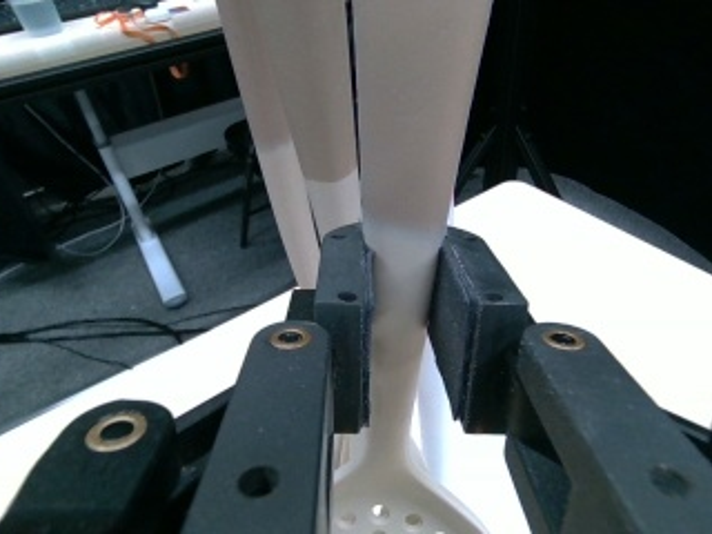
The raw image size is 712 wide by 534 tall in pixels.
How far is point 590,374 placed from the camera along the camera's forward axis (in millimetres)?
67

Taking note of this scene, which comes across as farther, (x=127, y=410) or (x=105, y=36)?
(x=105, y=36)

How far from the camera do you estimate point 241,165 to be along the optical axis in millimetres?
2078

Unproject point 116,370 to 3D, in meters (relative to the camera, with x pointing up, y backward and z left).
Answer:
(-0.274, -1.286, 0.632)

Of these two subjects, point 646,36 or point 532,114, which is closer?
point 646,36

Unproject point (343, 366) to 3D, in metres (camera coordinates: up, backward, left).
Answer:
(-0.017, -0.084, 0.002)

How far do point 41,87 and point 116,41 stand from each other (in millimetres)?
186

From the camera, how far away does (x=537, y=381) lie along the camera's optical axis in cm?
7.0

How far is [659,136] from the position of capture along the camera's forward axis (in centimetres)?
121.8

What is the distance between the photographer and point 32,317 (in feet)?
4.833

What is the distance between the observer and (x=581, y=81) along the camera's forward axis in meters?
1.331

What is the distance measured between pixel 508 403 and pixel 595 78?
4.803 feet

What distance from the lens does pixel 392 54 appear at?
73 mm

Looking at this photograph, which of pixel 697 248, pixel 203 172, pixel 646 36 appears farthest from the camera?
pixel 203 172

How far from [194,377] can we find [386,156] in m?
0.423

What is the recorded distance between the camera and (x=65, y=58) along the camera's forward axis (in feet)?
2.913

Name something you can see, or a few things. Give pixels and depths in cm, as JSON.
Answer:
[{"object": "pale handle", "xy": [403, 279], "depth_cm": 10.0}]

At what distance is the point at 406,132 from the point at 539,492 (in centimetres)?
6.0
